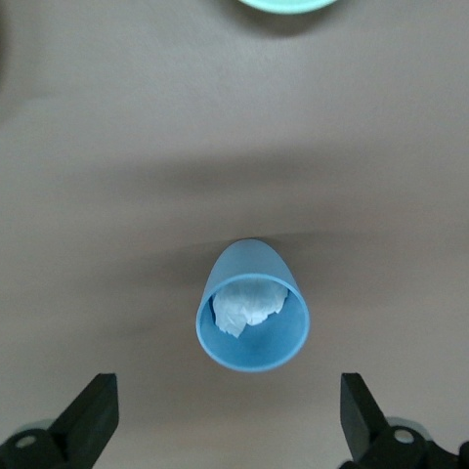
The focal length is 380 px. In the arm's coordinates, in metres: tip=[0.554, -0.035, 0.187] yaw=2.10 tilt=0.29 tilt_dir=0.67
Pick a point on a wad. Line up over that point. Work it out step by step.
Wad: at (250, 306)
Spot straight below the gripper: (232, 278)
Error right in the image: about 0.013 m
Error up in the image: about -0.049 m
Image right, in the arm's axes = (cos(yaw), sin(yaw)) = (cos(2.10), sin(2.10)) = (-0.505, 0.863)
Image up, in the arm's axes = (-sin(yaw), cos(yaw)) = (-0.863, -0.505)
Move = error right * image right + error up * image up = 0.013 * (-0.505, 0.863) + (-0.049) * (-0.863, -0.505) = (0.036, 0.036) m
Goal = tip + move = (0.554, -0.035) + (0.036, 0.036) = (0.590, 0.001) m
Length of the move = sqrt(0.036^2 + 0.036^2) = 0.051 m
Lined up already (within 0.02 m)? 0.051 >= 0.02, so no
